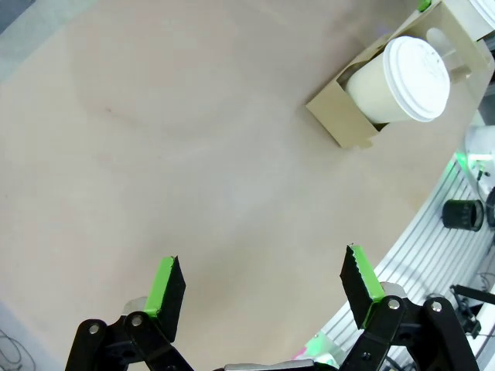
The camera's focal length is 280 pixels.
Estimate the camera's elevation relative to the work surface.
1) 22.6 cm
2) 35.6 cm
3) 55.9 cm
2) 35.6 cm
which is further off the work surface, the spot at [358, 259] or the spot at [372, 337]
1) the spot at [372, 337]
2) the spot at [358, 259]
1) the spot at [372, 337]
